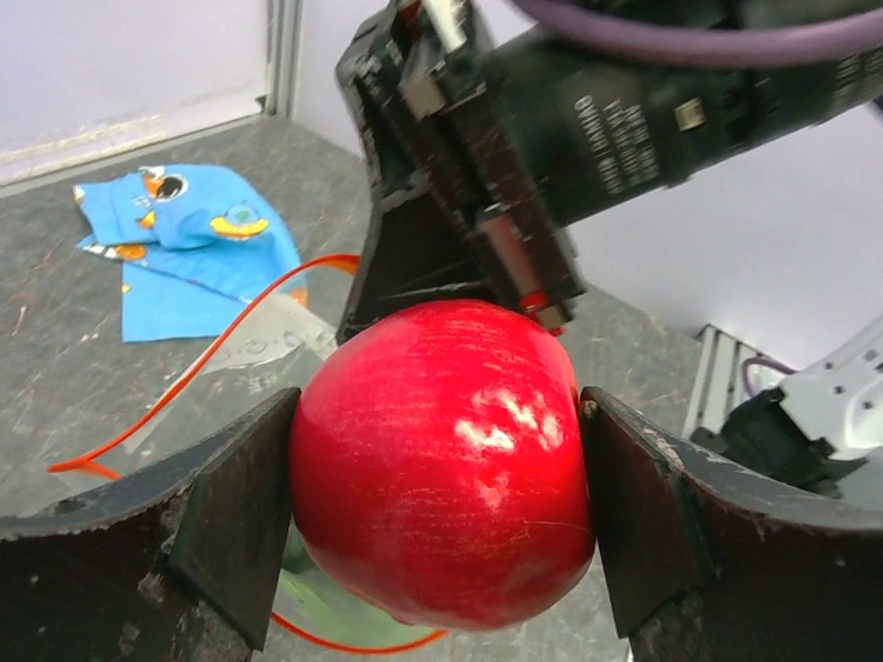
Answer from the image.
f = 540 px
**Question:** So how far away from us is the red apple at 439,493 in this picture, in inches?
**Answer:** roughly 4.1 in

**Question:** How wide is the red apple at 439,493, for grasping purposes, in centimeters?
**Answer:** roughly 6.4 cm

